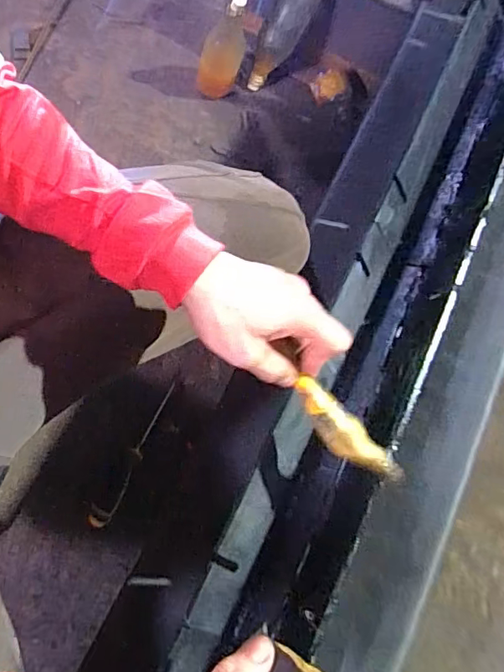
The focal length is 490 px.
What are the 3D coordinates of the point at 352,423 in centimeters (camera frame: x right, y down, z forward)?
(6.0, 5.7, 39.5)

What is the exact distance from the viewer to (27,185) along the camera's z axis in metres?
0.291

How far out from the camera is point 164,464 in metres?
0.695

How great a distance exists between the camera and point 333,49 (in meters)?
0.844

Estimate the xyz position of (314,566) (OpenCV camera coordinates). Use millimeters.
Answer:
(37, 182, 455)

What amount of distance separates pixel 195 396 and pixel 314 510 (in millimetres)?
286

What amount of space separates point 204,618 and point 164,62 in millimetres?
839

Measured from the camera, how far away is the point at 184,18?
2.822ft

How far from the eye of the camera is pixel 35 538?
63.7cm

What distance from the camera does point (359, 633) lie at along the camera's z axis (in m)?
0.434

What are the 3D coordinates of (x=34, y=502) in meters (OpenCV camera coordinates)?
(-0.306, 0.220, 0.641)

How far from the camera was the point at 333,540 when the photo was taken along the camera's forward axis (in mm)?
464

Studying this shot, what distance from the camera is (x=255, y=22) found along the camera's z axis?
84.8 centimetres

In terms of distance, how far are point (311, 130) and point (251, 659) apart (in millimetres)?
815

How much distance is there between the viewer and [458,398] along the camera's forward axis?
50.4 centimetres

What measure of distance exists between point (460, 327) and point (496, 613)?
44.9 cm
